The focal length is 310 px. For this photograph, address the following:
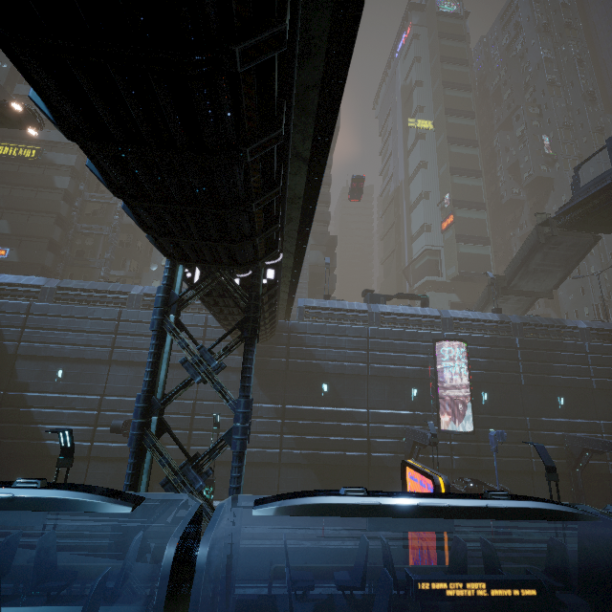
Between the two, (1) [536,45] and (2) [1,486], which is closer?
(2) [1,486]

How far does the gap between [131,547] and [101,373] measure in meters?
18.7

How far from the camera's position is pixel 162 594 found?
408 centimetres

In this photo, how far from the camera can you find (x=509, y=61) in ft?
197

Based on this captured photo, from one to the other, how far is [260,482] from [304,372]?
7.61 m

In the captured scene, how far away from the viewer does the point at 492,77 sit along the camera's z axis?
218ft

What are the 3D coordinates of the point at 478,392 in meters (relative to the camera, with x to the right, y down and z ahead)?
(12.99, 6.51, 23.03)

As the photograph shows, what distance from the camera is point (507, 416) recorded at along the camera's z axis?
897 inches

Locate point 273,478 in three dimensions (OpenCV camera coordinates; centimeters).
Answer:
(-211, 1134, 2011)

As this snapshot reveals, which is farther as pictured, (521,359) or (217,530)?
(521,359)

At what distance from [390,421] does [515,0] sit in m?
87.9

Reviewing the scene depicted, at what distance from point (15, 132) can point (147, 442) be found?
4628cm

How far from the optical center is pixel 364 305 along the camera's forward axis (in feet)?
80.7

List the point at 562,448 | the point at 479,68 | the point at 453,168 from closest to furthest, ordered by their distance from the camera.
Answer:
1. the point at 562,448
2. the point at 453,168
3. the point at 479,68

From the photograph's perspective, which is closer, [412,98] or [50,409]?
[50,409]

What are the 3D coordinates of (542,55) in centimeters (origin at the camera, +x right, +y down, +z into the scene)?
(4164, -4400, 5384)

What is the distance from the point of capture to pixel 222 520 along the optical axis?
5688 millimetres

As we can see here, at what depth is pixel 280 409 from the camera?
2106 cm

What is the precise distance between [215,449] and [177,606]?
13.8 feet

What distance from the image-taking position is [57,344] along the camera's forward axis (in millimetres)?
20891

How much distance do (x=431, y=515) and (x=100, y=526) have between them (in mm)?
17402

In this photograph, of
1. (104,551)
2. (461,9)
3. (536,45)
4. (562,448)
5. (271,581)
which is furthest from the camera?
(461,9)

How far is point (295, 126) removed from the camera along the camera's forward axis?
20.2 ft
